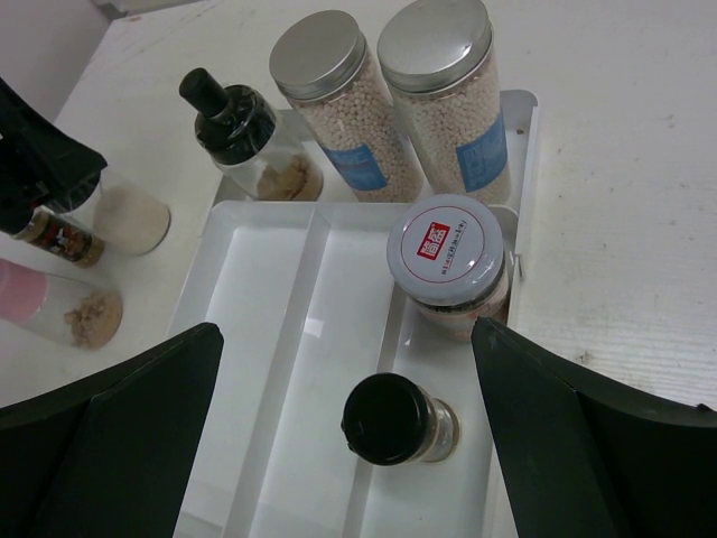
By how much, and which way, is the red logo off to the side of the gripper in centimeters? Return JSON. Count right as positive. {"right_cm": 5}
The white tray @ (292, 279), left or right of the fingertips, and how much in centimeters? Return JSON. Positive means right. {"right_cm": -5}
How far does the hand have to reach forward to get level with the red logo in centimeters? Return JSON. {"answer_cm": 9}
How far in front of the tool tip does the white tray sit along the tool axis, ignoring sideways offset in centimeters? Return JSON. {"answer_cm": 14}
